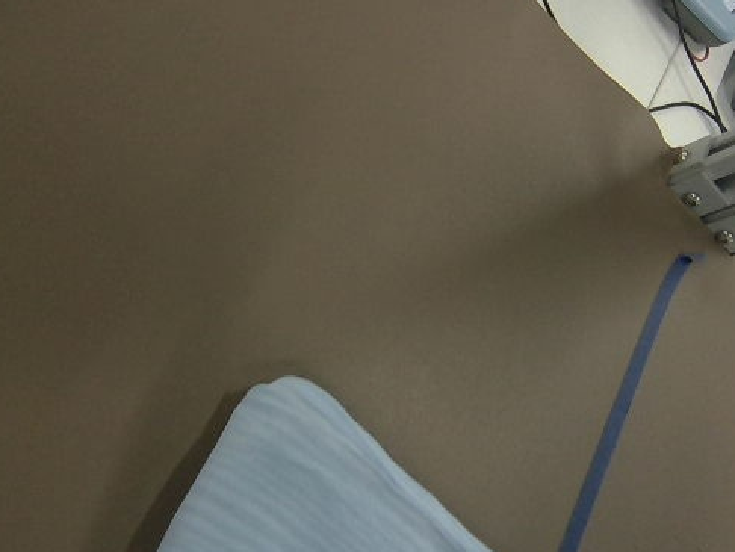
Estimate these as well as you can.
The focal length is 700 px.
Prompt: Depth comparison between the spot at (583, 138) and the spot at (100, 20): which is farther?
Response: The spot at (583, 138).

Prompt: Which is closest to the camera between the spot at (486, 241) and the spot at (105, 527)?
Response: The spot at (105, 527).

